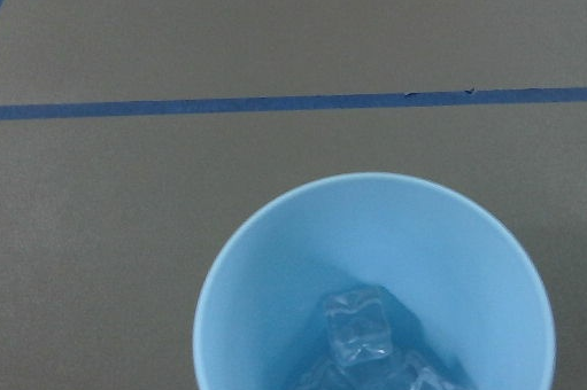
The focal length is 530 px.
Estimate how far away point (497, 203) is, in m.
0.235
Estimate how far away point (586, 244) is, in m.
0.223
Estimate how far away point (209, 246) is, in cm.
22.4
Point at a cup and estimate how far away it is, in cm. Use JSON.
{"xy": [403, 234], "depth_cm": 14.8}
